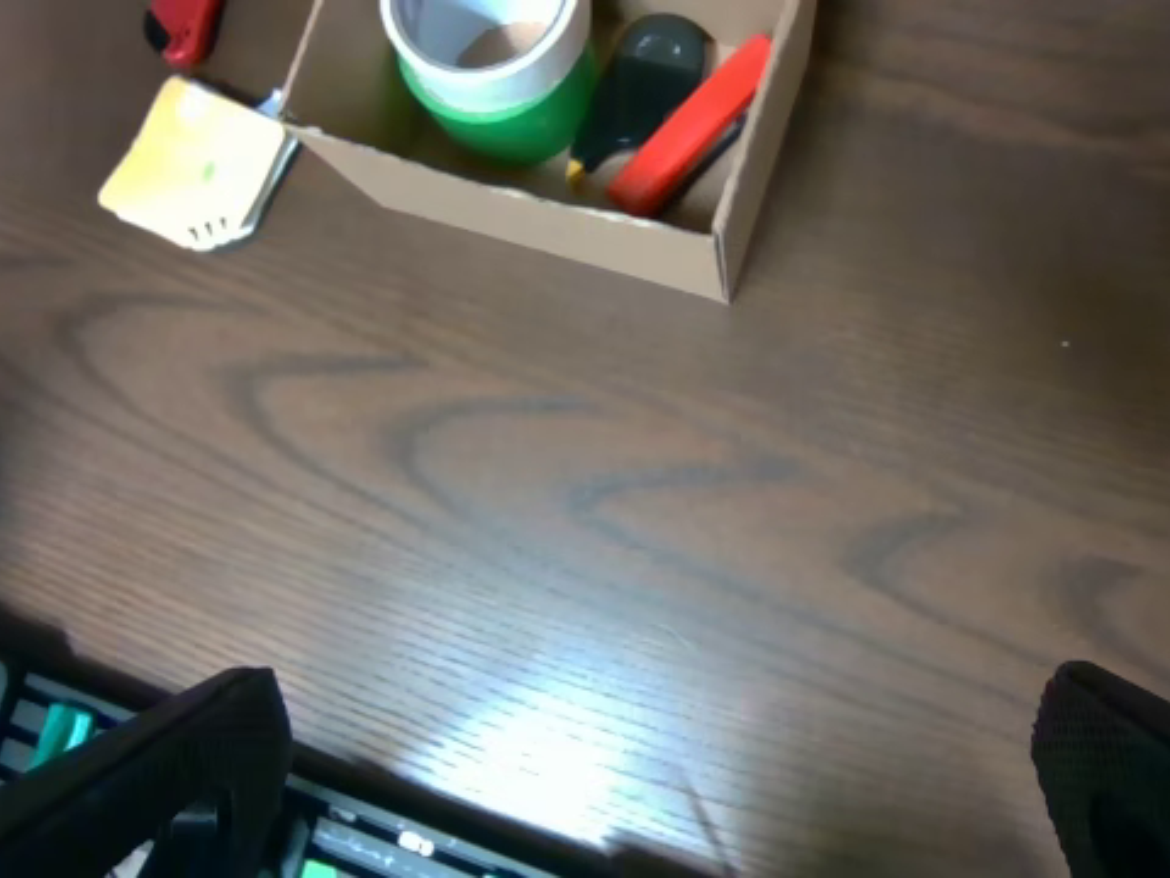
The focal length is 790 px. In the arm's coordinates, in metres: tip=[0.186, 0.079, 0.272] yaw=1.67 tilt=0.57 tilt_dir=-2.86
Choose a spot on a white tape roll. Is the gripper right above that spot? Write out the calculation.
White tape roll: pixel (486, 93)
Where the gripper would land: (730, 587)
Gap right in the image ≈ -0.094 m
Gap up in the image ≈ 0.200 m
Image right, in the arm's axes = (cos(yaw), sin(yaw)) = (cos(1.67), sin(1.67)) = (-0.099, 0.995)
Image up, in the arm's axes = (-sin(yaw), cos(yaw)) = (-0.995, -0.099)
Move = gap right * image right + gap up * image up = -0.094 * (-0.099, 0.995) + 0.200 * (-0.995, -0.099) = (-0.190, -0.113) m
Goal = tip + move = (0.186, 0.079) + (-0.190, -0.113) = (-0.004, -0.034) m
Distance to move = sqrt((-0.190)^2 + (-0.113)^2) = 0.221 m
Lined up (within 0.02 m)? 0.221 >= 0.02, so no
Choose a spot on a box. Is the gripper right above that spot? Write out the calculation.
Box: pixel (357, 118)
Where the gripper would land: (730, 587)
Gap right in the image ≈ -0.168 m
Gap up in the image ≈ 0.214 m
Image right, in the arm's axes = (cos(yaw), sin(yaw)) = (cos(1.67), sin(1.67)) = (-0.099, 0.995)
Image up, in the arm's axes = (-sin(yaw), cos(yaw)) = (-0.995, -0.099)
Move = gap right * image right + gap up * image up = -0.168 * (-0.099, 0.995) + 0.214 * (-0.995, -0.099) = (-0.196, -0.188) m
Goal = tip + move = (0.186, 0.079) + (-0.196, -0.188) = (-0.010, -0.109) m
Distance to move = sqrt((-0.196)^2 + (-0.188)^2) = 0.272 m
Lined up (within 0.02 m)? 0.272 >= 0.02, so no
